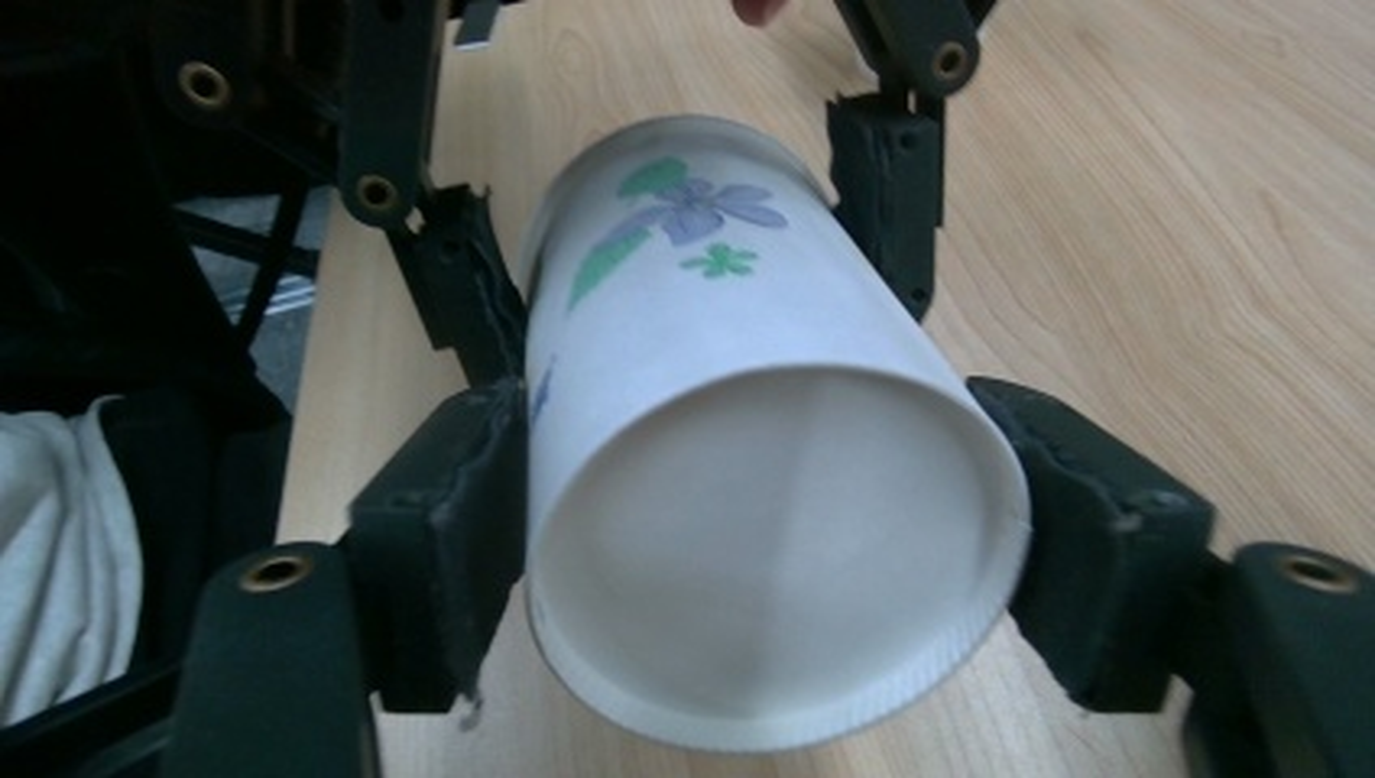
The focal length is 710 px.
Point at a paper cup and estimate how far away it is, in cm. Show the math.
Position in the image: (779, 491)
Endpoints: (527, 590), (903, 313)
Span in pixels = sqrt((903 - 527)**2 + (590 - 313)**2) = 467 px
Physical span ~ 5.0 cm
Distance = focal length * physical span / span in pixels = 710 * 5.0 / 467 = 7.6 cm
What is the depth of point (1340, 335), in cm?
20.8
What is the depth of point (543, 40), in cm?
37.4
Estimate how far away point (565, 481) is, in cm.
6.9
